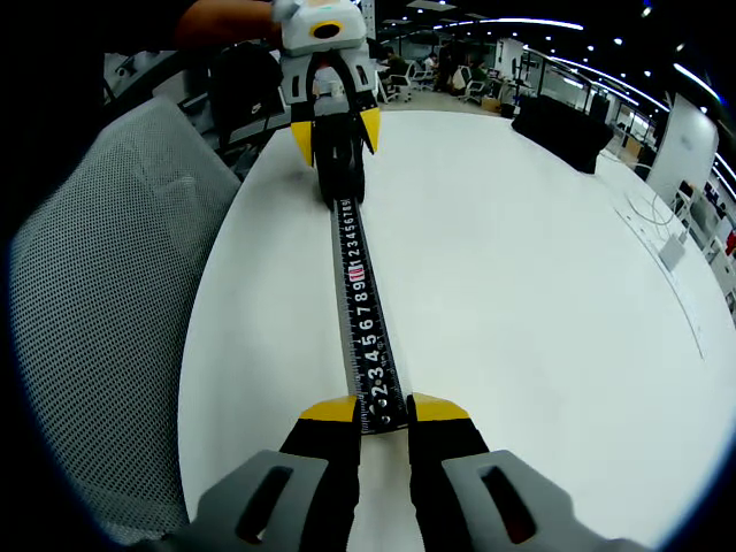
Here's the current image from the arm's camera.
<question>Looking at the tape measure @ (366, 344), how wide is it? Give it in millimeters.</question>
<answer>25 mm</answer>
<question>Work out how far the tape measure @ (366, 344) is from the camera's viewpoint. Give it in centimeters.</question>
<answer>13.8 cm</answer>
